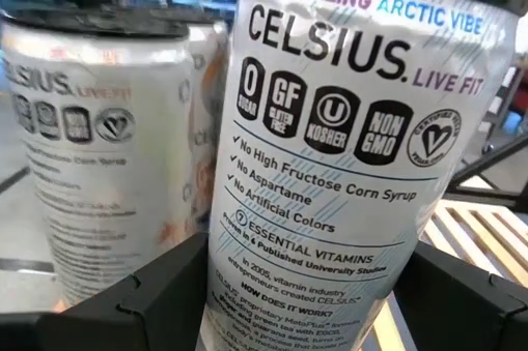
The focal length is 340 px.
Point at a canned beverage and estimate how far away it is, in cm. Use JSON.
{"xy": [98, 65], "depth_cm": 9.2}
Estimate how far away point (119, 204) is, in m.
0.11
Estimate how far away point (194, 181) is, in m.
0.14
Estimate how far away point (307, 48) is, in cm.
5.5
